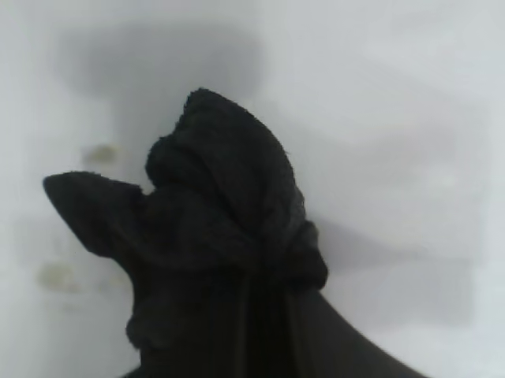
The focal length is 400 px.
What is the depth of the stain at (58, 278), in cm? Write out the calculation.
Physical size ≈ 1.3 cm
Edge pixels: (57, 291), (60, 263)
Size in the image = √((60 - 57)² + (291 - 263)²) = 28 px
Distance from the camera = focal length · physical size / size in the image = 400 · 1.3 / 28 = 18.6 cm
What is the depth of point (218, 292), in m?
0.095
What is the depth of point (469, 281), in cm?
14.9
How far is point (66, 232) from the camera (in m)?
0.190
